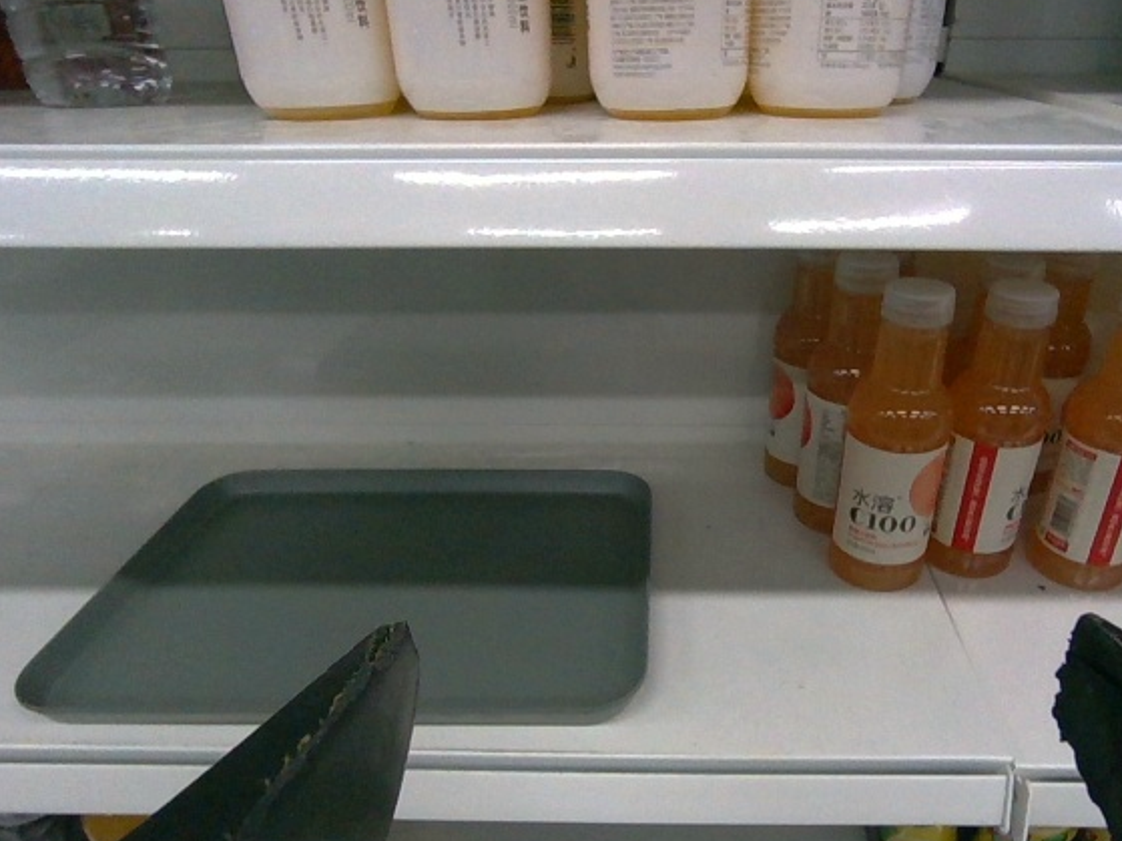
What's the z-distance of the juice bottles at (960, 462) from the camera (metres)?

0.497 m

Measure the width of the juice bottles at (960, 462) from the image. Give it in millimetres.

57 mm

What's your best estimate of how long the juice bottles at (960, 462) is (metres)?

0.196 m

